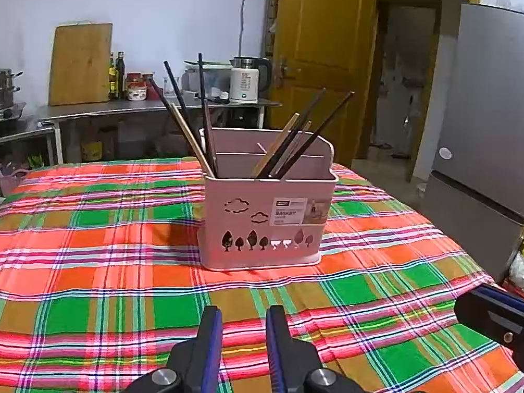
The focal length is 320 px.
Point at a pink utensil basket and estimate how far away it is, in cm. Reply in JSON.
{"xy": [257, 223], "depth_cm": 34.7}
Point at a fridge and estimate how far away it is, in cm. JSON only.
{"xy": [500, 146], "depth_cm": 89.5}
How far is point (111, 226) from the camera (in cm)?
40.8
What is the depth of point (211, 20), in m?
1.61
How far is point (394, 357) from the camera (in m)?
0.26
